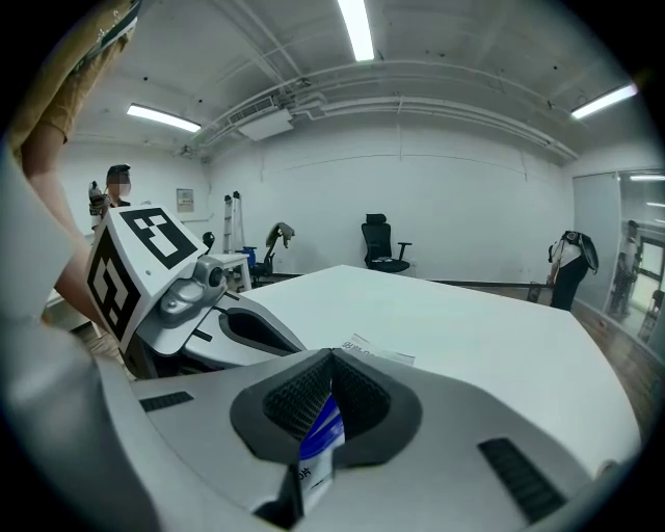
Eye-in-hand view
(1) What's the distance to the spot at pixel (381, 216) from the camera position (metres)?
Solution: 2.25
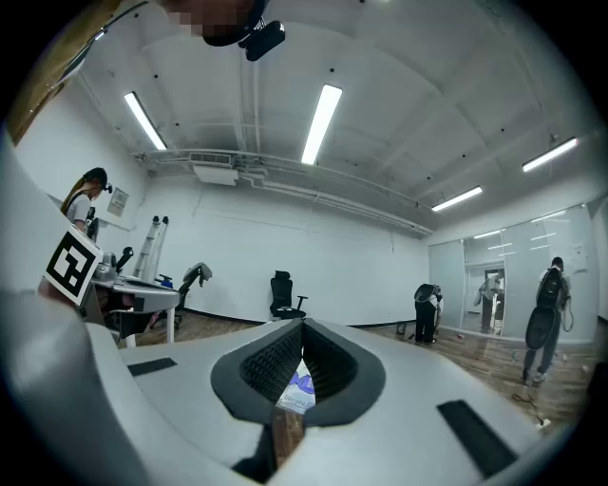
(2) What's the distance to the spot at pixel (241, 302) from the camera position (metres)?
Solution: 2.56
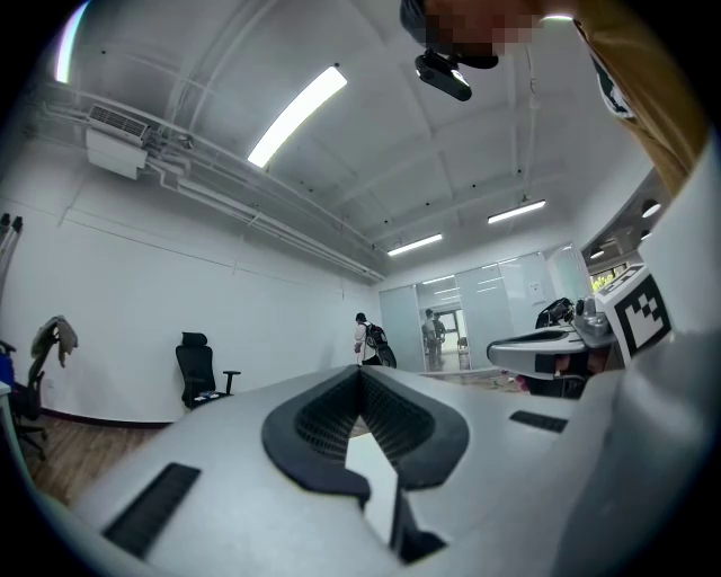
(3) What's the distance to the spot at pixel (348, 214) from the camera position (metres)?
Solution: 3.61
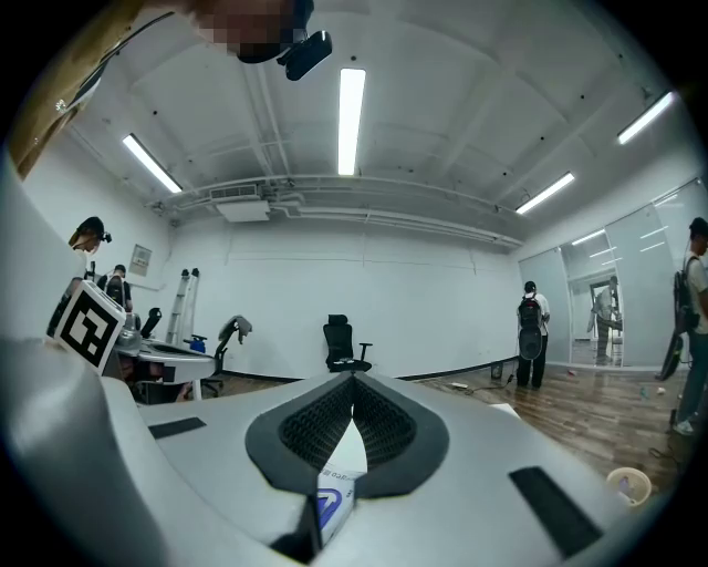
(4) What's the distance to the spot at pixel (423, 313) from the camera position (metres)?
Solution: 2.81
